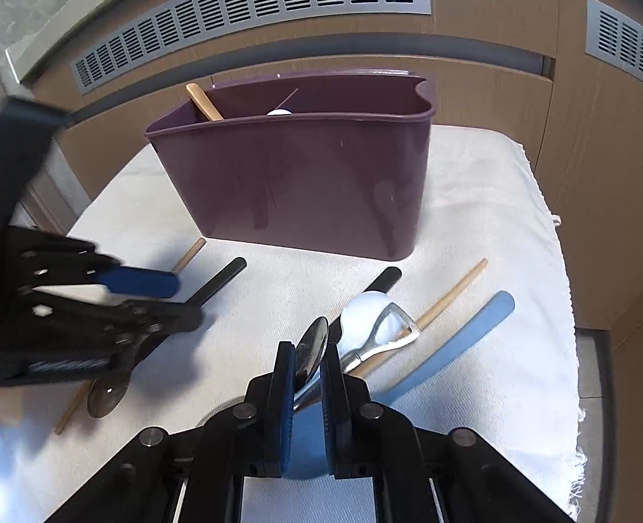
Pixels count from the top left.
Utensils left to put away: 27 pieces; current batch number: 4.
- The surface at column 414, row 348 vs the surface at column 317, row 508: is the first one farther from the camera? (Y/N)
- Y
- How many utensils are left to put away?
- There are 27 pieces left to put away.
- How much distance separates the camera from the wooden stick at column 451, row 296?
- Approximately 6.8 in.
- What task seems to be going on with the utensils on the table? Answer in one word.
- Sorting
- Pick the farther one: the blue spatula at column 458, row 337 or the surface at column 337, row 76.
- The surface at column 337, row 76 is the farther one.
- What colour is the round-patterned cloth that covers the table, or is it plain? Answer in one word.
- Plain
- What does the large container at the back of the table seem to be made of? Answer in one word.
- Plastic
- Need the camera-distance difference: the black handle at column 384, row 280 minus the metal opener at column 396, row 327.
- The black handle at column 384, row 280 is farther by 1.4 in.
